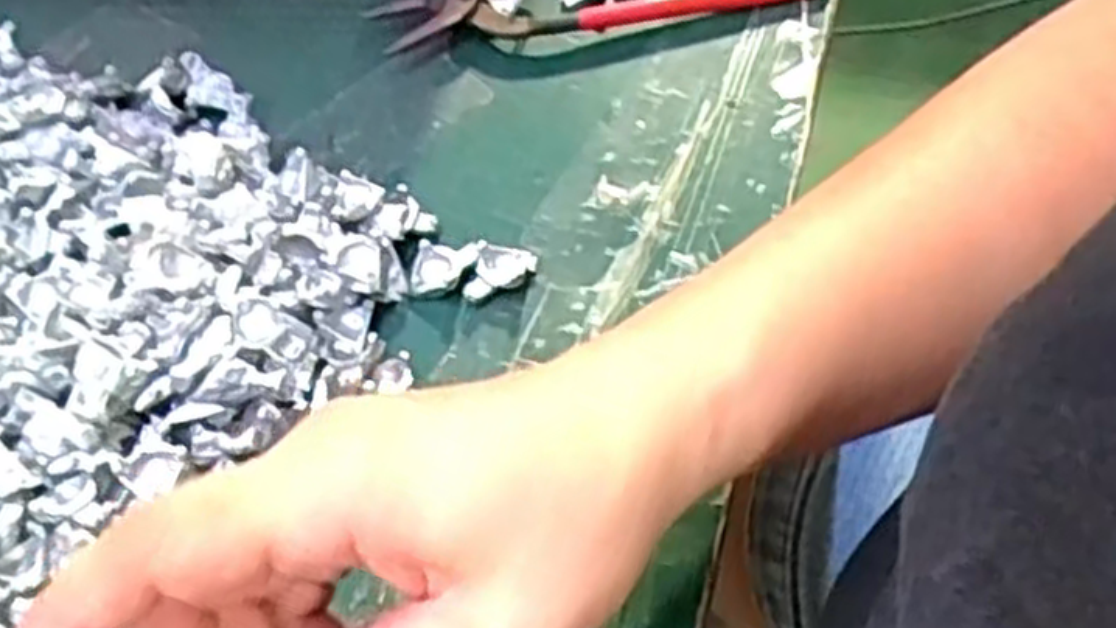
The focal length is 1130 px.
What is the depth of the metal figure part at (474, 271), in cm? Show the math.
Edges: (410, 265), (534, 276)
Physical size ≈ 4.0 cm
Size in pixels = √((534 - 410)² + (276 - 265)²) = 124 px
Depth = focal length · physical size / size in pixels = 1130 · 4.0 / 124 = 36.5 cm
